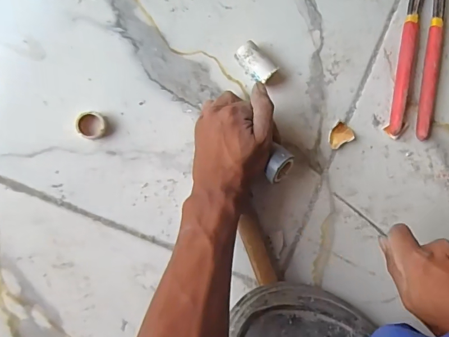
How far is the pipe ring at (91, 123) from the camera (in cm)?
39.1
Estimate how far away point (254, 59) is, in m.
0.40
